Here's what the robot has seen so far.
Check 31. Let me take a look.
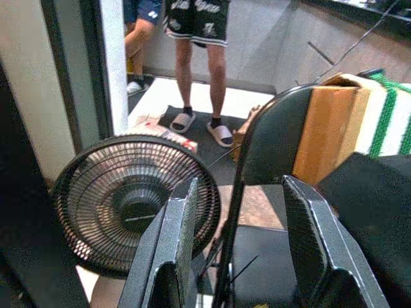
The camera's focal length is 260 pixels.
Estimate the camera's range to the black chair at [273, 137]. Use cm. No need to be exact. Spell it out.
Forty-three centimetres
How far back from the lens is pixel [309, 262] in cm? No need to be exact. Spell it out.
Eight centimetres
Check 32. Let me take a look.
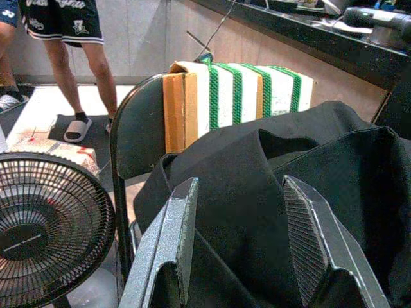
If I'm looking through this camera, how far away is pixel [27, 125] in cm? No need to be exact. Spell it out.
One hundred forty-nine centimetres
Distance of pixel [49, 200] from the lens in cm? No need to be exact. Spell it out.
Forty-nine centimetres
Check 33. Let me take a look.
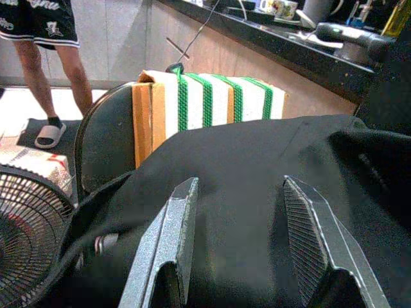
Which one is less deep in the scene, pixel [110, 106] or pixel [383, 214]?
Pixel [383, 214]
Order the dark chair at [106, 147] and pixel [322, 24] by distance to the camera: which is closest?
The dark chair at [106, 147]
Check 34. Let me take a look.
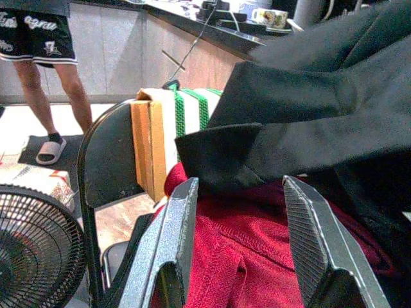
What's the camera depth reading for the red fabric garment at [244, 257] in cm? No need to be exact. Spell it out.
Sixteen centimetres
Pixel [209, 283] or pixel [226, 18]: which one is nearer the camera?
Pixel [209, 283]
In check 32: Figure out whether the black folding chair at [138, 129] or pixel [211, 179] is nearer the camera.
Pixel [211, 179]
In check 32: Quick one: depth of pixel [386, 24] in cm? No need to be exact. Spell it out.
Fifty centimetres
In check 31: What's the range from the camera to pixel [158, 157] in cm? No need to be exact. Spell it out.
Fifty centimetres
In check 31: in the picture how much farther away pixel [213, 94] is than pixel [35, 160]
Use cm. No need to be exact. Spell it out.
One hundred nine centimetres
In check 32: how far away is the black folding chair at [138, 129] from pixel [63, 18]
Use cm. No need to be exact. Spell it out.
One hundred three centimetres
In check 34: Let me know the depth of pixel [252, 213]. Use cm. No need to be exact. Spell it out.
Nineteen centimetres
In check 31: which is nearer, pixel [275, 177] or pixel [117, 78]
Pixel [275, 177]
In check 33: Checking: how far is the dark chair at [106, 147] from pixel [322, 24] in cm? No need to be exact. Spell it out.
Fifty-five centimetres
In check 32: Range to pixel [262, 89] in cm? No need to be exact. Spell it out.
Forty-two centimetres
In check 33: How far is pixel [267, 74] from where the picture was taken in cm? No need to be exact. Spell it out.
Seventy-five centimetres
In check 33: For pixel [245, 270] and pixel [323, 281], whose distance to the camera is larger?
Pixel [245, 270]
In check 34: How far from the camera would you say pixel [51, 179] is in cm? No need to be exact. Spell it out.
Ninety-eight centimetres
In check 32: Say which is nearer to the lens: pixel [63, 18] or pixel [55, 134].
Pixel [63, 18]
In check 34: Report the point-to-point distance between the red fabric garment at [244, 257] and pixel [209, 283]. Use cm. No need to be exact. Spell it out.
Three centimetres
